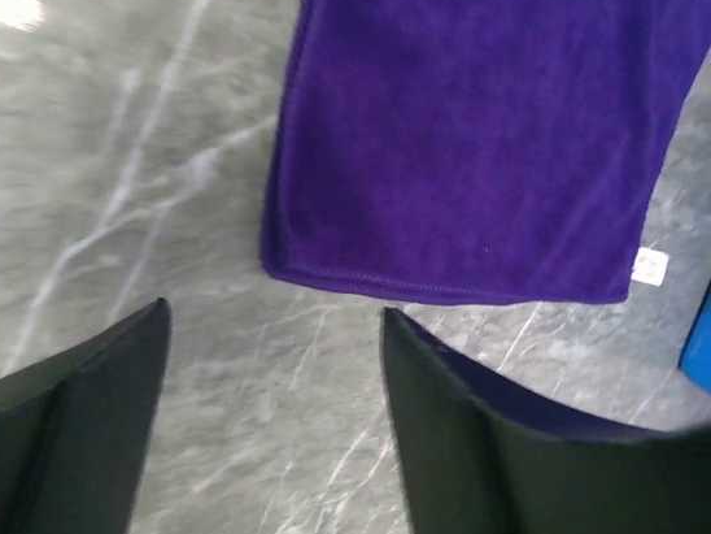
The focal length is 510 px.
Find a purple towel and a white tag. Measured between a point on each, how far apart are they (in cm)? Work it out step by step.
Purple towel: at (487, 90), depth ≈ 26.3 cm
White tag: at (651, 261), depth ≈ 39.9 cm
Difference in the image plane ≈ 20.5 cm
Depth difference = 39.9 - 26.3 = 13.6 cm
Total distance = √(difference in the image plane² + depth difference²) = √(20.5² + 13.6²) = 24.6 cm
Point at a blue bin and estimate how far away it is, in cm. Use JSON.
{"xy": [694, 363], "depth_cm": 45.7}
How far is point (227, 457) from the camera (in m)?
0.27
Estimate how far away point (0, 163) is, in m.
0.18
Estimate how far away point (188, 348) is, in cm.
24.3
